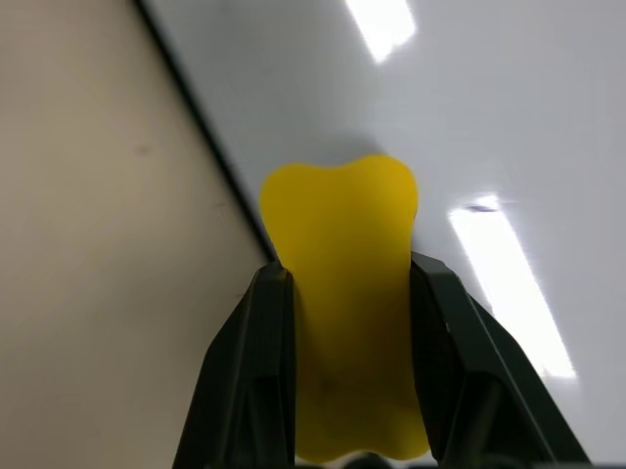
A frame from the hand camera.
(1) Compare the point at (x=503, y=206) with the point at (x=210, y=354): which one is closer to the camera?
Options: the point at (x=503, y=206) | the point at (x=210, y=354)
Solution: the point at (x=210, y=354)
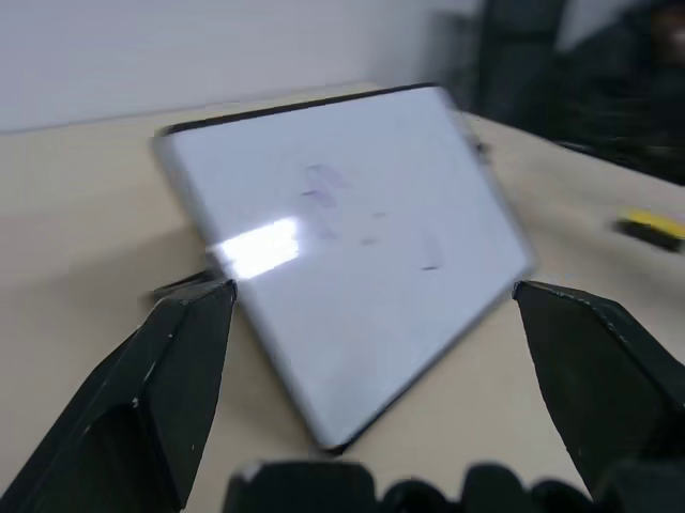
(2) Compare the point at (x=358, y=400) with the point at (x=311, y=117): which one is closer to the camera?
Options: the point at (x=358, y=400) | the point at (x=311, y=117)
Solution: the point at (x=358, y=400)
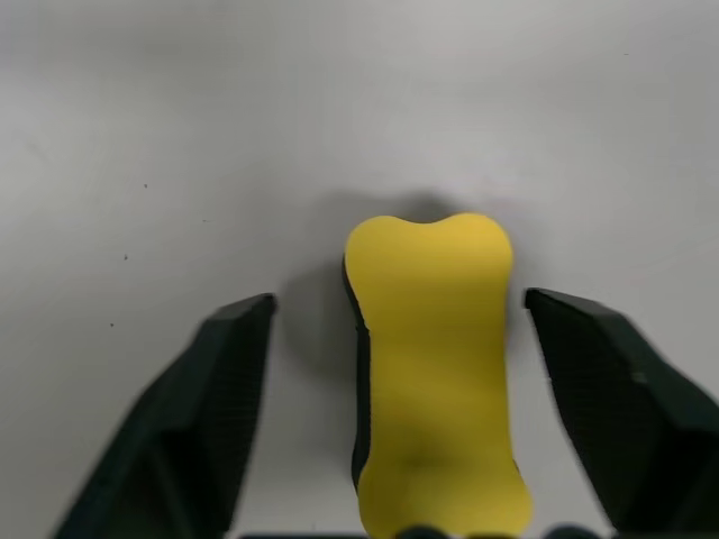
(3) Compare the point at (x=588, y=305) with the point at (x=36, y=66): which one is closer to the camera?
Options: the point at (x=588, y=305) | the point at (x=36, y=66)
Solution: the point at (x=588, y=305)
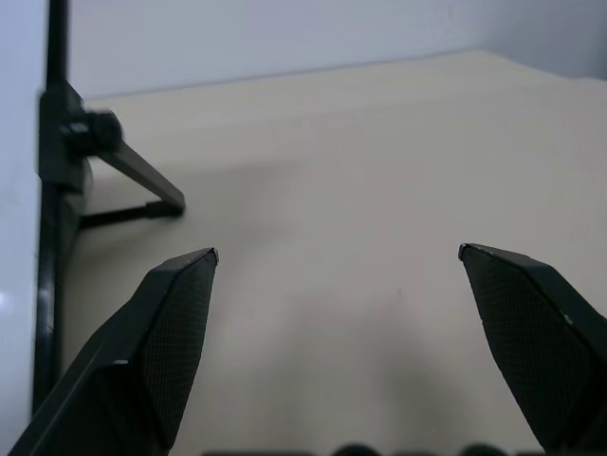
(4) Compare the point at (x=64, y=193) with the point at (x=509, y=295): which one is closer to the camera?
Options: the point at (x=509, y=295) | the point at (x=64, y=193)
Solution: the point at (x=509, y=295)
